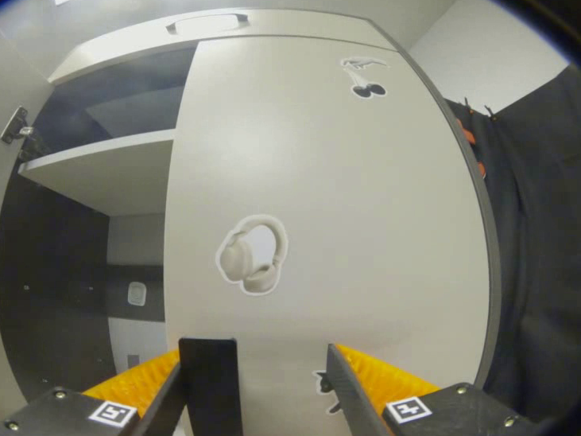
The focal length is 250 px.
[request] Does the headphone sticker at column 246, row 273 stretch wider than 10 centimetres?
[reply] no
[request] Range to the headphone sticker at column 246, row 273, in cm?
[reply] 15.3 centimetres.
